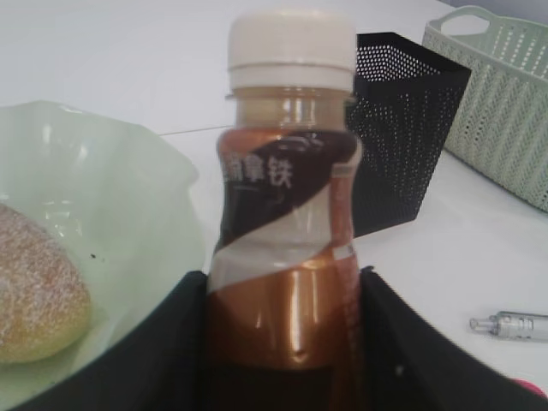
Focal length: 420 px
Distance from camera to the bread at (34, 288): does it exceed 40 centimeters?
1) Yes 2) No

2

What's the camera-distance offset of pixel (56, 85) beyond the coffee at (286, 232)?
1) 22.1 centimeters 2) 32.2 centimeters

2

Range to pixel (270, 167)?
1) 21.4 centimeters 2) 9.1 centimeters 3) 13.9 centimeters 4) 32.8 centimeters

2

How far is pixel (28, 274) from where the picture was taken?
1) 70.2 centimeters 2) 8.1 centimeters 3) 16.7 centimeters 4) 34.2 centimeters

3

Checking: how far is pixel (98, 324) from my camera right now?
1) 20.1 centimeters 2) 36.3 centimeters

1

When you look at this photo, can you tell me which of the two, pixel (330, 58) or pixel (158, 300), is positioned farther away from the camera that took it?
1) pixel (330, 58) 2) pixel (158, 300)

2

